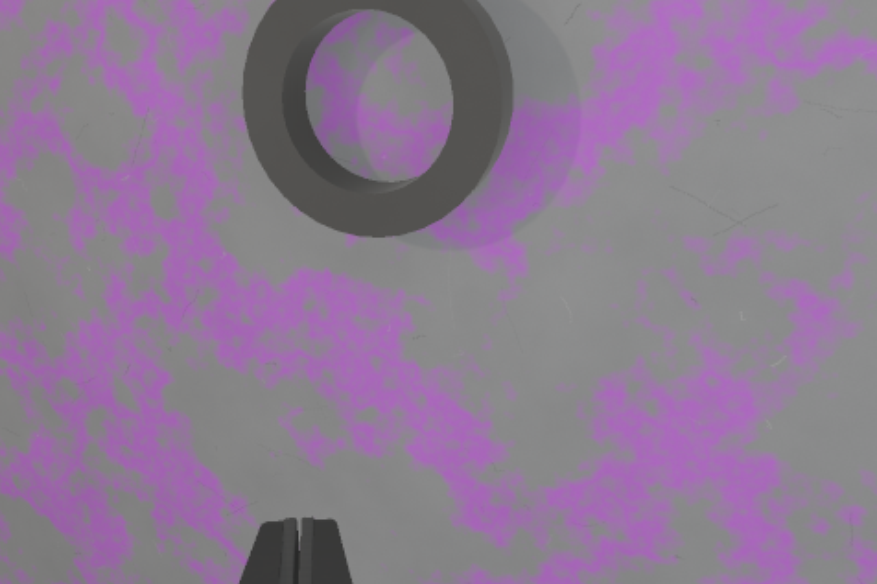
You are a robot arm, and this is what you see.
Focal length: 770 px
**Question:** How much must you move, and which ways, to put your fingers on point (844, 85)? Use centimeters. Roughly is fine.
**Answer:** Move the gripper 19 centimetres to the right, 3 centimetres up and 18 centimetres forward.

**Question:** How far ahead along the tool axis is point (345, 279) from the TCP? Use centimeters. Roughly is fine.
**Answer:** That'd be 24 centimetres.

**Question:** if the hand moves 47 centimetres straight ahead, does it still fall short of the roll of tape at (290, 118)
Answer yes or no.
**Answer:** no

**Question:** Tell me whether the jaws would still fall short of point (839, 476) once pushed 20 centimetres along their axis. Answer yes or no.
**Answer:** no

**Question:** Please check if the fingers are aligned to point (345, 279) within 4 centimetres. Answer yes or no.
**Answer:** no

